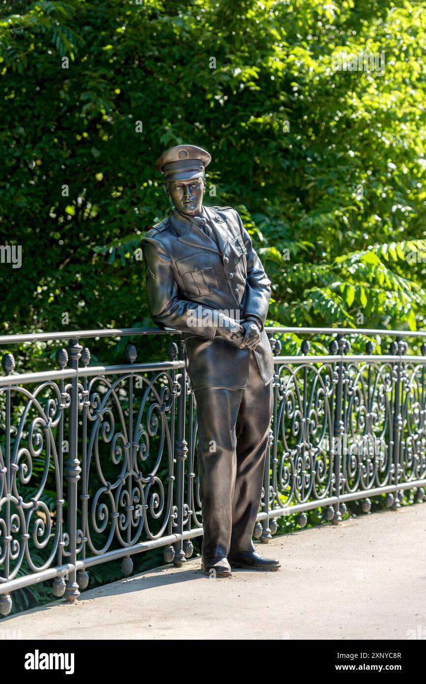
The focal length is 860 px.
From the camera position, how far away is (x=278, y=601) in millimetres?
4438

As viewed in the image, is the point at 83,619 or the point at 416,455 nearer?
the point at 83,619

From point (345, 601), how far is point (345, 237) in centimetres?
662

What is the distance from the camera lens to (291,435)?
10281 mm

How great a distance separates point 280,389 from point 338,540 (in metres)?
1.20

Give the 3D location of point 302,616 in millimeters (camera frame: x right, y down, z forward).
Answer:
(432, 1325, 4176)

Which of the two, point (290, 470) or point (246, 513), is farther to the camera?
point (290, 470)

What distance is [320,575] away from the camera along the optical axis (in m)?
5.05

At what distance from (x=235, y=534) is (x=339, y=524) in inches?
74.5

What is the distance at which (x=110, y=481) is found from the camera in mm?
9594

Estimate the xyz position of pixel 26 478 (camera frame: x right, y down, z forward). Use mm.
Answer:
(-894, 655, 4152)

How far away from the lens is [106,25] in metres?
10.2

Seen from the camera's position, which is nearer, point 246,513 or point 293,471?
point 246,513

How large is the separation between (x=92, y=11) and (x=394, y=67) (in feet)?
12.6

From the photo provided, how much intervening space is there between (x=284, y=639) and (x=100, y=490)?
4.67ft

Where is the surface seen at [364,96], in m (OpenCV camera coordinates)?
(1.79, -2.89, 10.20)

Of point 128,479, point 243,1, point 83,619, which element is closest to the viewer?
point 83,619

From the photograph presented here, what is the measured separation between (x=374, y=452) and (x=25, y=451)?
3737 millimetres

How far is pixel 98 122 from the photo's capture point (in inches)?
422

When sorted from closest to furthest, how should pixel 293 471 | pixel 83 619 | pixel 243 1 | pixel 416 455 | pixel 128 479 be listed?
pixel 83 619 < pixel 128 479 < pixel 293 471 < pixel 416 455 < pixel 243 1

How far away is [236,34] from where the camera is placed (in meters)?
9.73

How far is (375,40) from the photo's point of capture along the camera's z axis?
11312mm

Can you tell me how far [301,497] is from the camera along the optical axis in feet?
21.1
